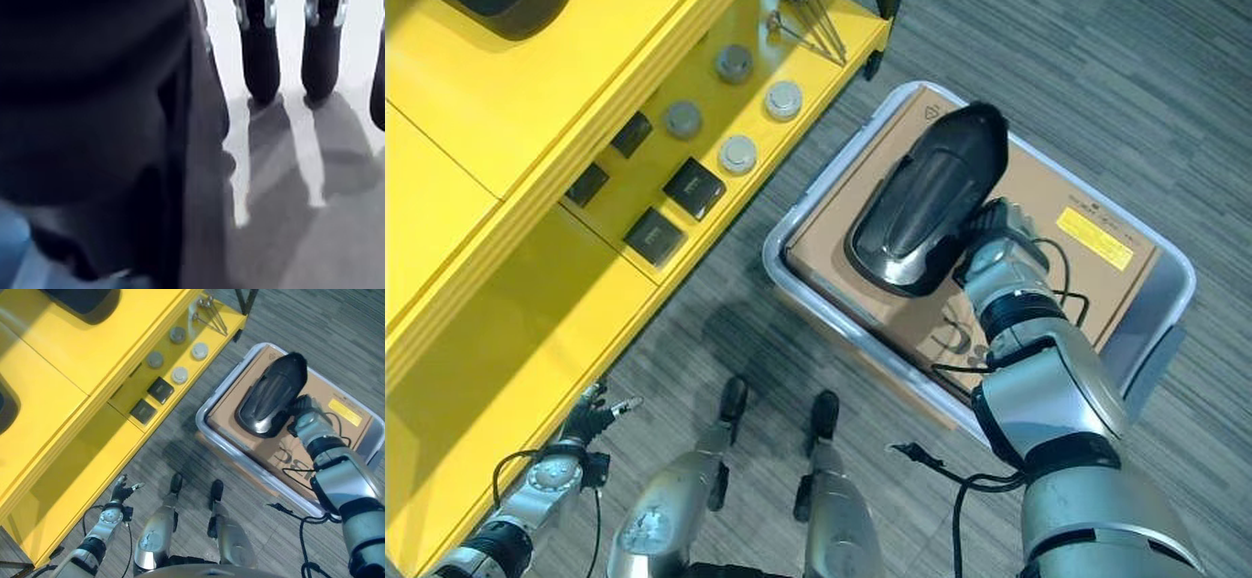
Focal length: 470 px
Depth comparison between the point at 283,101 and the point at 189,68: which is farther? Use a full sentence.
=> As for the point at 283,101 and the point at 189,68, the farther away is the point at 283,101.
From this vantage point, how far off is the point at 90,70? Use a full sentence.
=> The camera sees the point at 90,70 at a depth of 62 millimetres.
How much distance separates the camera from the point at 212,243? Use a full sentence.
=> The camera is separated from the point at 212,243 by 95 millimetres.
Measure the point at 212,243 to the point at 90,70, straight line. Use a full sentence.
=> The actual distance between the point at 212,243 and the point at 90,70 is close to 47 millimetres.
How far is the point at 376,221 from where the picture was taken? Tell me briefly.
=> The scene depth at the point at 376,221 is 118 millimetres.
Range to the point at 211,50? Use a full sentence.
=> The point at 211,50 appears at a camera distance of 129 millimetres.
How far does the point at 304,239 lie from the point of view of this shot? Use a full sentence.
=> From the lens, the point at 304,239 is about 118 millimetres away.
